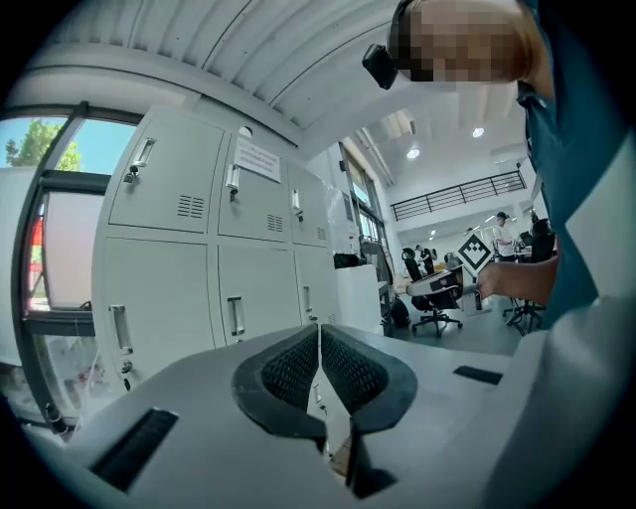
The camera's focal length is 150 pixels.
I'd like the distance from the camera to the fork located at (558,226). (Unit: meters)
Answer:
The camera can't see the fork from here.
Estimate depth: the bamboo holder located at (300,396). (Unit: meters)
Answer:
I can't find the bamboo holder in this picture.
